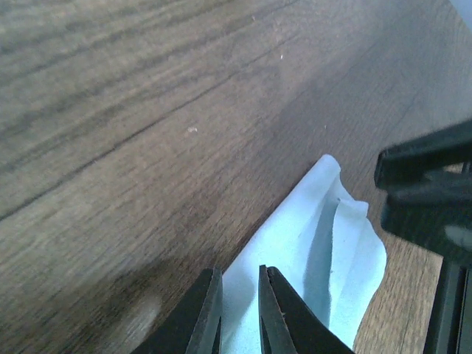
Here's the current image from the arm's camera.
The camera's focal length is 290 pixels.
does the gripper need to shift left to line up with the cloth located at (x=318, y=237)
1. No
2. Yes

1

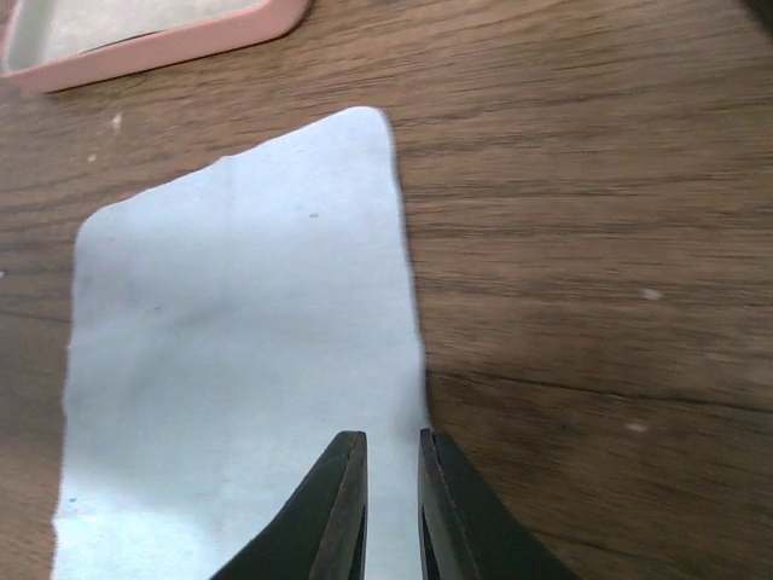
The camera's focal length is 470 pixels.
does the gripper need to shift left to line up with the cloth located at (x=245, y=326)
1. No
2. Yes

2

